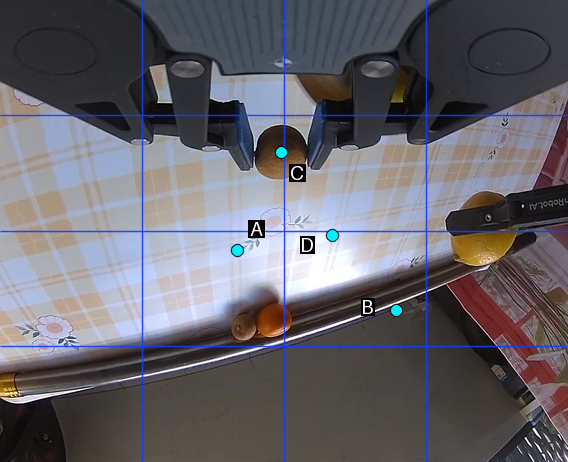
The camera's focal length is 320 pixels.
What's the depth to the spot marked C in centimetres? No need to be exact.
13cm

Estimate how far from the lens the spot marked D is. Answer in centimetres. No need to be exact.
32cm

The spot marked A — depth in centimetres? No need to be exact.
29cm

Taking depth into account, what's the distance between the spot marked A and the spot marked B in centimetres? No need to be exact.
156cm

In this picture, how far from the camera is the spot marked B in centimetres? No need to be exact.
164cm

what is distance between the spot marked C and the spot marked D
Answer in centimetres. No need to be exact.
20cm

